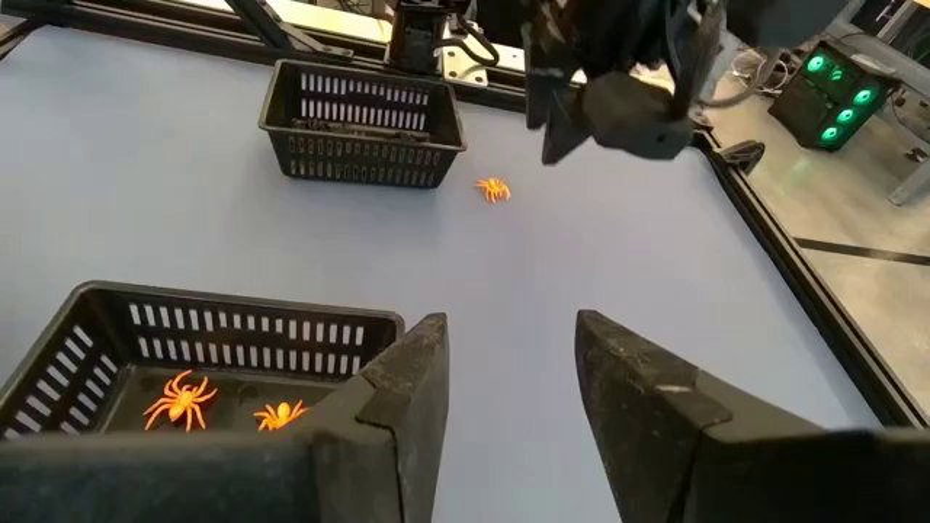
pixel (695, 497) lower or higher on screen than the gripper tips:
Lower.
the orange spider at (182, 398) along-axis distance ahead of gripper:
10 cm.
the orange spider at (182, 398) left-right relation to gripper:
Left.
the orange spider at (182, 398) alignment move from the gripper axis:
15 cm to the left, 10 cm down.
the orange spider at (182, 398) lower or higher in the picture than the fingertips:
Lower.
